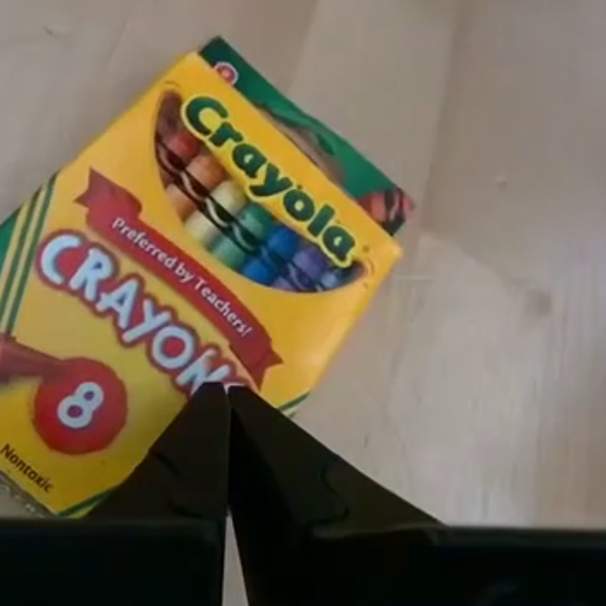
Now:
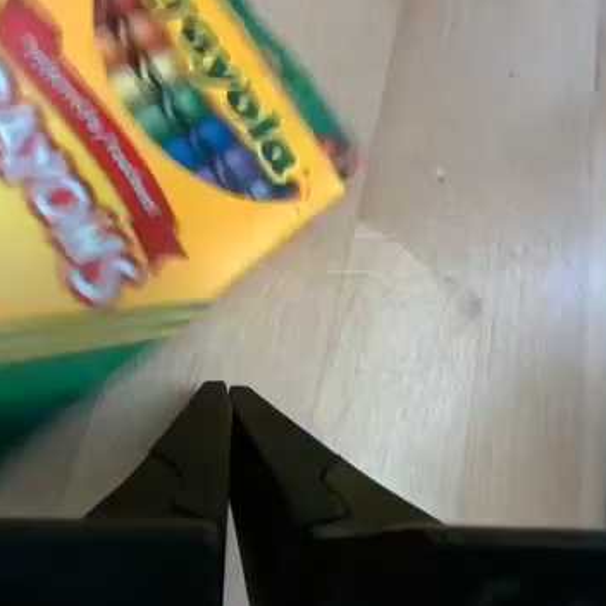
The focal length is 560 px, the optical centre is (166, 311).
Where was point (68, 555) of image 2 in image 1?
on the gripper
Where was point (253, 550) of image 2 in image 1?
on the gripper
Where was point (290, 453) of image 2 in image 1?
on the gripper
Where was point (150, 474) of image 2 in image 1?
on the gripper
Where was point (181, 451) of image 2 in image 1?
on the gripper
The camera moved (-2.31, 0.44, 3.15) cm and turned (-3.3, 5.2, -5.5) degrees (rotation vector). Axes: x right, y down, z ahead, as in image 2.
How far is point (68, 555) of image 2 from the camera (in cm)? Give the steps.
In image 1: it moves with the camera, so can't triangulate
Estimated depth: about 3.6 cm
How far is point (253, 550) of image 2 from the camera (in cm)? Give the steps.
In image 1: it moves with the camera, so can't triangulate
Estimated depth: about 8.1 cm
